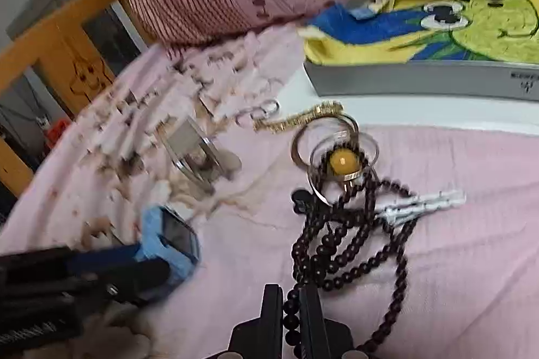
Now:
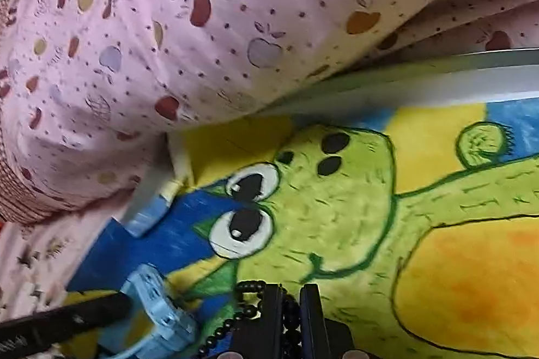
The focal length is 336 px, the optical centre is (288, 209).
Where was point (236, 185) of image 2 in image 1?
[430, 8]
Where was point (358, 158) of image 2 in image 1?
[512, 3]
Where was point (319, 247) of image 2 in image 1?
[502, 27]
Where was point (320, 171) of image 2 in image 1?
[491, 5]
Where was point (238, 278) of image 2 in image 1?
[453, 35]
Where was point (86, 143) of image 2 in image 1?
out of view
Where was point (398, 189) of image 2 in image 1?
out of view
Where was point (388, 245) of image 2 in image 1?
out of view
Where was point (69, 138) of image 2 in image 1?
out of view
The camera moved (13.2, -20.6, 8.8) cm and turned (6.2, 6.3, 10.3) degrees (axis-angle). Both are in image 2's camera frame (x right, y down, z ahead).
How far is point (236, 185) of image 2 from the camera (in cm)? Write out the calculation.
Same point in image 1: (430, 8)
Lens distortion: too large to triangulate
Depth by eye ≈ 27.0 cm
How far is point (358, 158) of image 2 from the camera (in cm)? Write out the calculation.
Same point in image 1: (512, 3)
Lens distortion: too large to triangulate
Depth by eye ≈ 22.4 cm
